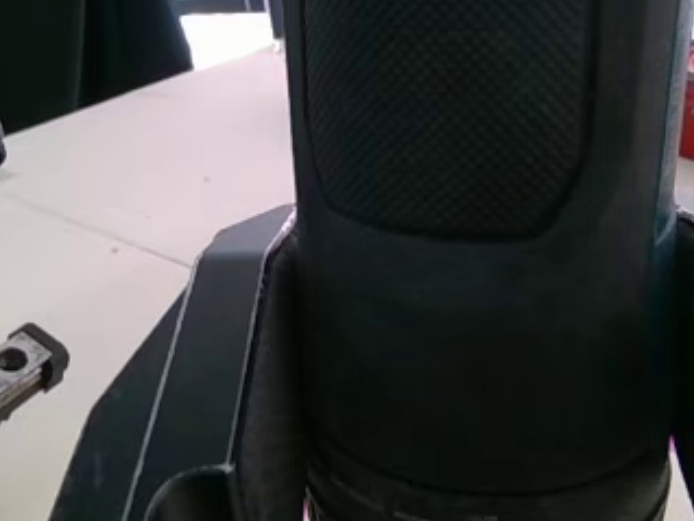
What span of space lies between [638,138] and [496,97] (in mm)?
12

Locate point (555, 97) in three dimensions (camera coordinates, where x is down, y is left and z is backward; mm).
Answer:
(-12, -16, -63)

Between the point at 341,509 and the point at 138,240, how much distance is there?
41.7 cm

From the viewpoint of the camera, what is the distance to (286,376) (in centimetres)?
7.9

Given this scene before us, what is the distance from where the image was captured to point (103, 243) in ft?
1.59

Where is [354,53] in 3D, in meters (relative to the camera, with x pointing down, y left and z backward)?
(-0.017, -0.001, -0.067)

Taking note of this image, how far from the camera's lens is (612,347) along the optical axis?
2.88 inches

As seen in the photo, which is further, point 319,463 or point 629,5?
point 319,463

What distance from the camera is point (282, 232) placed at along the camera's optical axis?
8.5 cm

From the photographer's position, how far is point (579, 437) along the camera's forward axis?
0.249 ft

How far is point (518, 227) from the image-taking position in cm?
6.7

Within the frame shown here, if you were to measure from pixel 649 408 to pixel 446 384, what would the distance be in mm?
20

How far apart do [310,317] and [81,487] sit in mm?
26

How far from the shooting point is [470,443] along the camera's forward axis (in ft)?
0.25

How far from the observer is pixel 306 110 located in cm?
7.3

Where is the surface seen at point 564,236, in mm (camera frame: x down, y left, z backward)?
(-2, -17, -67)

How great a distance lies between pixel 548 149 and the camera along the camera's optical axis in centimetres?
6.5

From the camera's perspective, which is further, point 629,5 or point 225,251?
point 225,251

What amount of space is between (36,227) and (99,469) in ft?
1.59
